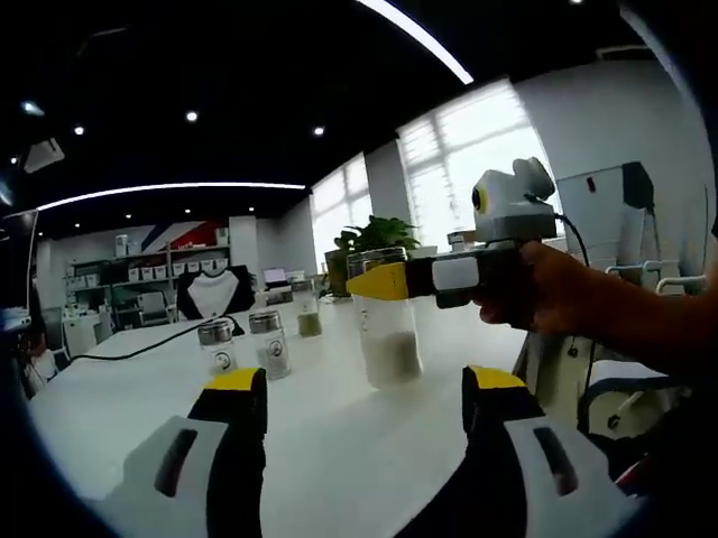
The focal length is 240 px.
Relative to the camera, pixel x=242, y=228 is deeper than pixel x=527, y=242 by 4.689 metres.
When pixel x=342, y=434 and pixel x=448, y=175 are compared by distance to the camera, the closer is pixel x=342, y=434.
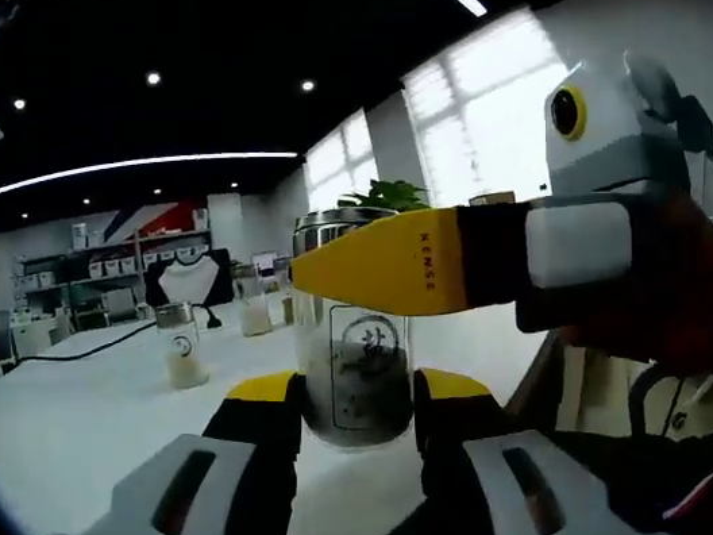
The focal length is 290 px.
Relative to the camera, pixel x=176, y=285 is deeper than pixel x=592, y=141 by 1.036 metres.
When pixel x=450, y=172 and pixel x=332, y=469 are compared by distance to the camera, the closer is pixel x=332, y=469.
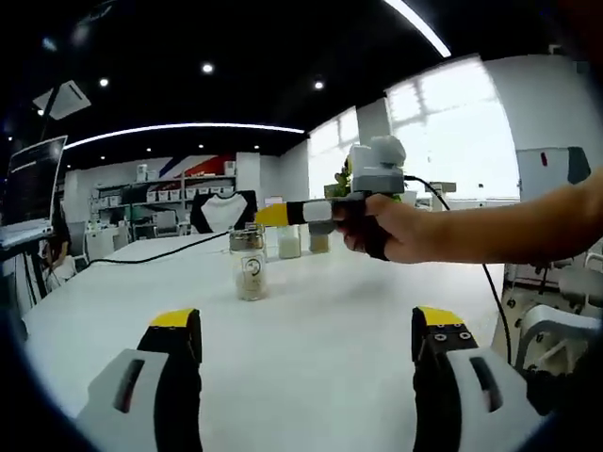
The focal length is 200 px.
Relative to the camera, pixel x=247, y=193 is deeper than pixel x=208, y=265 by 0.852 metres.
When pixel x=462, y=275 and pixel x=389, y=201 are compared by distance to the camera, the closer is pixel x=389, y=201.
